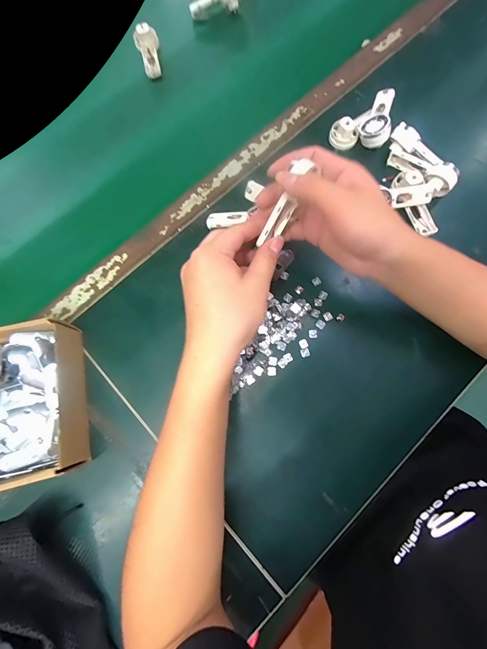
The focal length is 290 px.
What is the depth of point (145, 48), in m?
0.47
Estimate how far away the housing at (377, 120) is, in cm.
41.7
